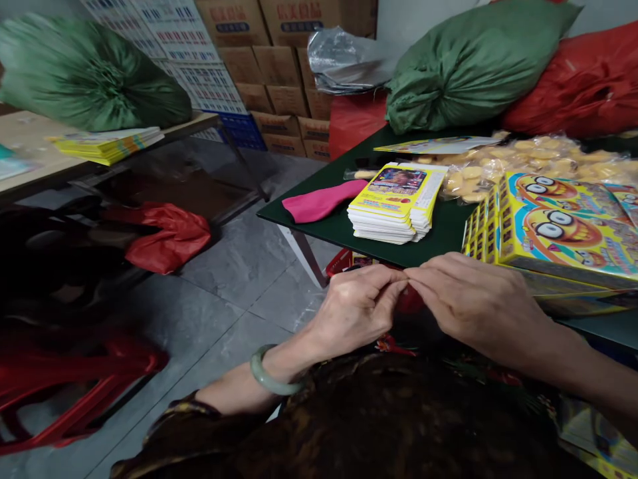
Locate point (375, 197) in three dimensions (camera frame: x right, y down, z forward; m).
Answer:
(0.103, -0.102, 0.369)

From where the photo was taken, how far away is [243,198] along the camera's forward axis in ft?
5.481

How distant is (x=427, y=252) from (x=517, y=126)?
74.8 cm

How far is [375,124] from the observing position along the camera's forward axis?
1.080m

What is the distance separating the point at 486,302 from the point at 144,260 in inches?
64.63

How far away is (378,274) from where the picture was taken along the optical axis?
0.169 metres

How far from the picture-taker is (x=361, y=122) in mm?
1145

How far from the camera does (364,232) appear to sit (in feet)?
1.220

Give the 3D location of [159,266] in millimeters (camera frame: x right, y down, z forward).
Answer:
(-884, 202, 1322)

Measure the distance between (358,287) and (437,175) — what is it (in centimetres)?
37.1

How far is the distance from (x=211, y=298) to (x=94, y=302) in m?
0.564

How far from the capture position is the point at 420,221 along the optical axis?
31.9 cm

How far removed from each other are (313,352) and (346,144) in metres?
1.508

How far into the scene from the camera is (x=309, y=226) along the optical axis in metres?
0.456

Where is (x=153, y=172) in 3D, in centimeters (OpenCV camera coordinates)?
(-83.7, -45.9, 120.0)

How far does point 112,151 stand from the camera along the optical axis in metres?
0.793

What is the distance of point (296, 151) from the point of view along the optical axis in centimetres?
206.5

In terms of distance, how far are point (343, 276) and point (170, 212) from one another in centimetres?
139.1
